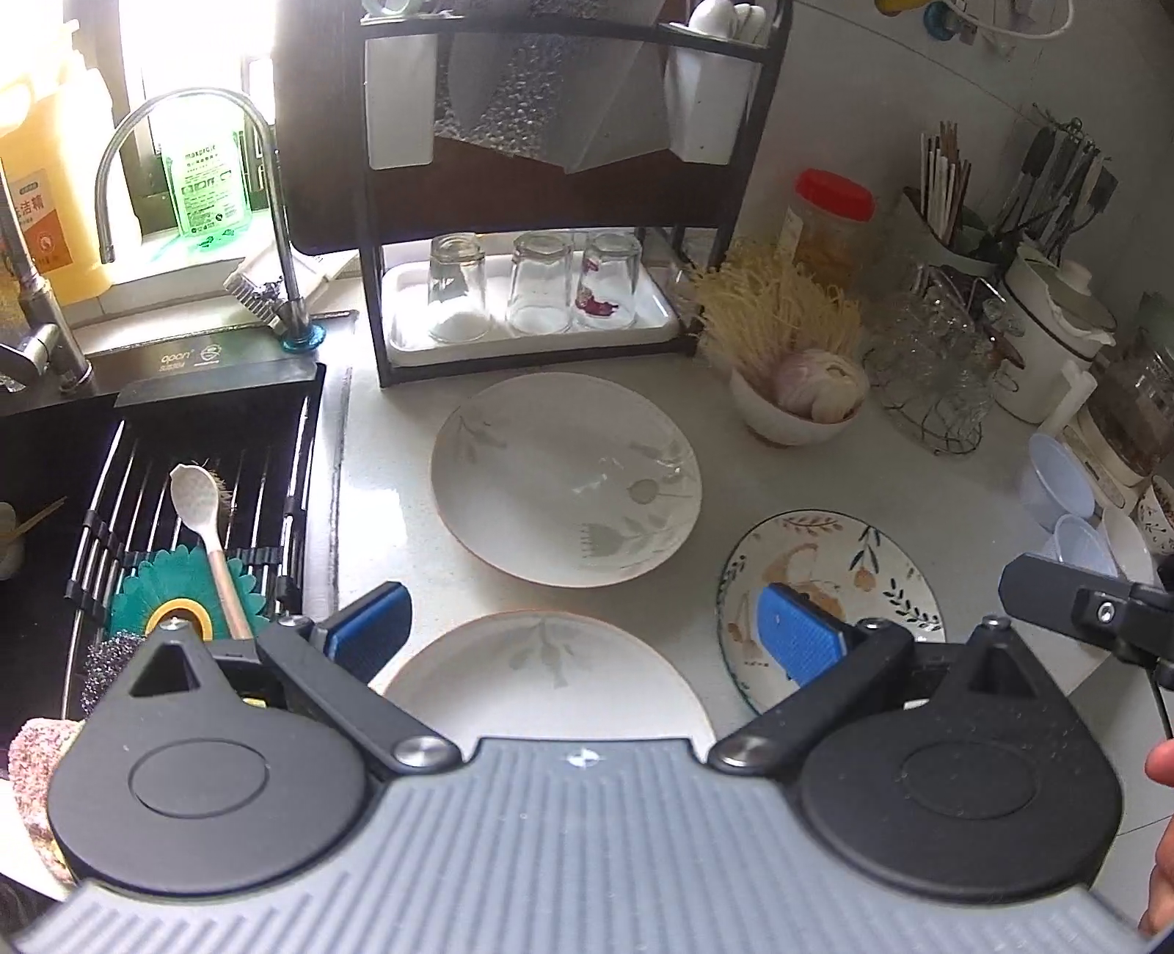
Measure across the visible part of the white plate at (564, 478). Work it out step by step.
True size ≈ 18.6 cm
Edge pixels: (431, 480), (700, 480)
Apparent size = 700 - 431 = 269 px
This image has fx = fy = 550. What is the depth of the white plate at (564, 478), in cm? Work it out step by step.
Depth = focal length · true size / apparent size = 550 · 18.6 / 269 = 38.0 cm
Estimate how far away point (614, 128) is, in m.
0.35
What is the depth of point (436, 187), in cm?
40.4
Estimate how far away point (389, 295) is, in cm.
49.7
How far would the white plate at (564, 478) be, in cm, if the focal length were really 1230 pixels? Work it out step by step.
Depth = focal length · true size / apparent size = 1230 · 18.6 / 269 = 85.0 cm
